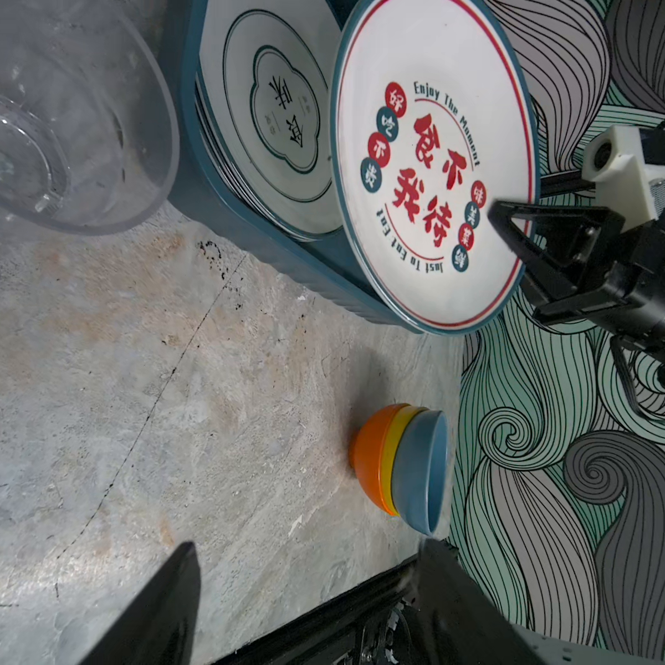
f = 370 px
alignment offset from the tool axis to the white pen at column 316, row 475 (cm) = No white pen in view.
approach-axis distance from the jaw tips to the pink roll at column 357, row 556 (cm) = Not visible.
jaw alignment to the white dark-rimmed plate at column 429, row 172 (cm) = right by 8.3; up by 7.1
